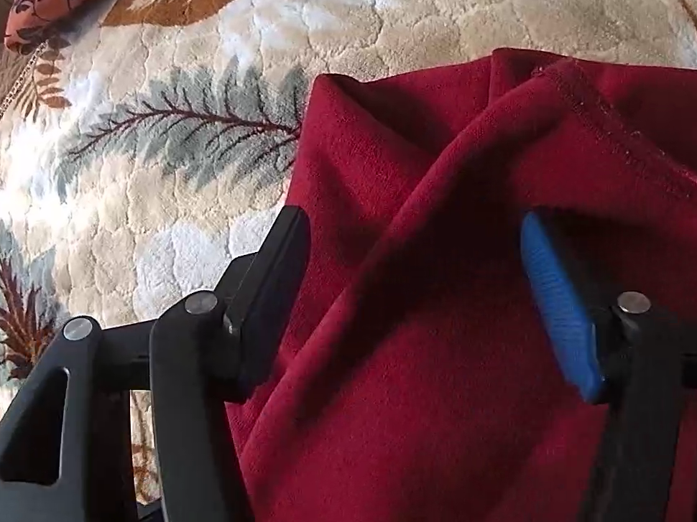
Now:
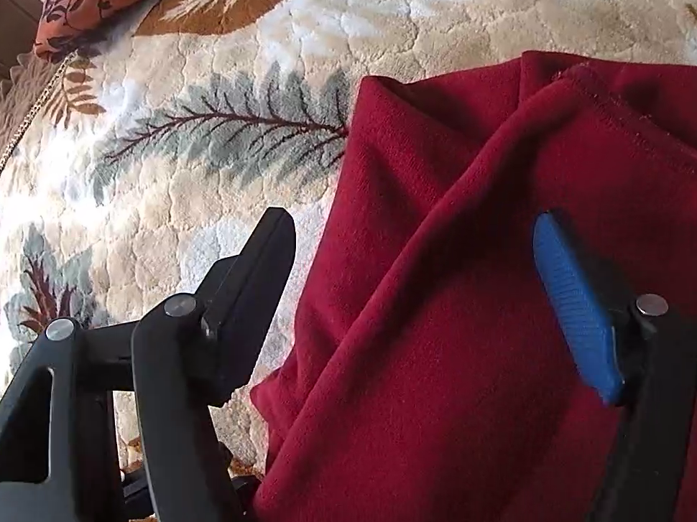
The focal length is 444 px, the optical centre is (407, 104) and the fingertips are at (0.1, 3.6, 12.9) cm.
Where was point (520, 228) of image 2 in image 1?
[486, 240]
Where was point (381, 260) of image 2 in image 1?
[339, 270]
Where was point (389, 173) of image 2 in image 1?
[341, 181]
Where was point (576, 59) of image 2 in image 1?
[554, 57]
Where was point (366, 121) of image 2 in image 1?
[317, 123]
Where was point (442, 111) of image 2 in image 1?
[397, 115]
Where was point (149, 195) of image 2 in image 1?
[108, 195]
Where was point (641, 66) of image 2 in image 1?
[626, 67]
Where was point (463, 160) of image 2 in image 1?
[419, 168]
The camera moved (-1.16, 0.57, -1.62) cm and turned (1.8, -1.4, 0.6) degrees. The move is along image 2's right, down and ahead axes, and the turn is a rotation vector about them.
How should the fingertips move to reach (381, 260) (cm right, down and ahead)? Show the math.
In image 1: (339, 270)
Lens distortion: too large to triangulate
Depth by eye: about 13.5 cm
Right of the camera: about -0.8 cm
Down from the camera: about 5.0 cm
Offset = (right, down, depth) - fingertips = (-0.8, 5.0, 13.5) - (0.1, 3.6, 12.9) = (-0.9, 1.4, 0.6) cm
Would closing now pinch that exact spot? maybe
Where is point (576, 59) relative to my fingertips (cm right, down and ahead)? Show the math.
In image 1: (554, 57)
Lens distortion: too large to triangulate
Depth by eye: about 16.6 cm
Right of the camera: about 6.7 cm
Down from the camera: about -1.8 cm
Offset = (right, down, depth) - fingertips = (6.7, -1.8, 16.6) - (0.1, 3.6, 12.9) = (6.6, -5.4, 3.7) cm
Would closing now pinch that exact spot? no
